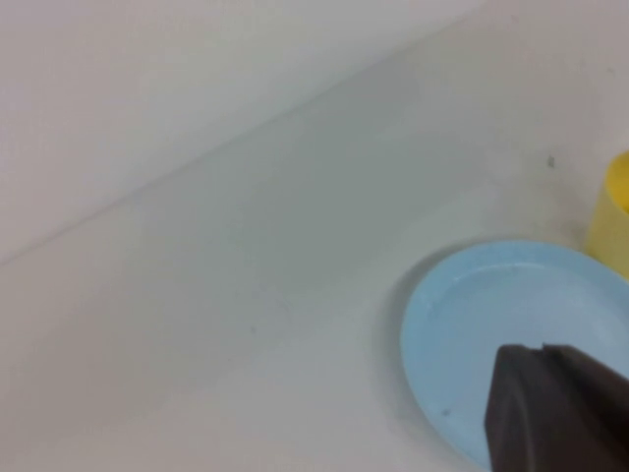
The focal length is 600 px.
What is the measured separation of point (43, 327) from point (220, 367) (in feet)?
0.566

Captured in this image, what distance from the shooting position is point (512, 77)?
2.304 ft

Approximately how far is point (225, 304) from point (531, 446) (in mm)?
469

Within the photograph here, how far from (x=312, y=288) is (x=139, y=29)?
0.863ft

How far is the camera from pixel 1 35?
0.439m

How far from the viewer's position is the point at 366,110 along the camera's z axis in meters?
0.692

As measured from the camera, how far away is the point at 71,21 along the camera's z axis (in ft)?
1.514

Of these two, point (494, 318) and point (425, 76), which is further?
point (425, 76)

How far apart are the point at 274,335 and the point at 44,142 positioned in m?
0.254

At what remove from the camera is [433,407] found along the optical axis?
17.41 inches

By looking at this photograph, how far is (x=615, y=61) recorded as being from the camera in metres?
0.702

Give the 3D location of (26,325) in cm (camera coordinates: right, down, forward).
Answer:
(-26.2, 7.6, 54.3)

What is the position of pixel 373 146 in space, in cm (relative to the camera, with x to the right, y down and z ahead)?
(6.2, -10.5, 65.1)

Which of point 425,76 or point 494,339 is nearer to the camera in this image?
point 494,339

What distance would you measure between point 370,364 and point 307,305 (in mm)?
80

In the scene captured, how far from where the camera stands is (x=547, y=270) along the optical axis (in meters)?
0.510

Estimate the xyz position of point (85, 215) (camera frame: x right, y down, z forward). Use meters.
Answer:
(-0.222, -0.025, 0.578)

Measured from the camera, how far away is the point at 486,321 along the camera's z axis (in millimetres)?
487

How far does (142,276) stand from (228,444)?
0.634 feet

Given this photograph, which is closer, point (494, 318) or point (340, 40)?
point (494, 318)

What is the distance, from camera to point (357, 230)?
577 mm
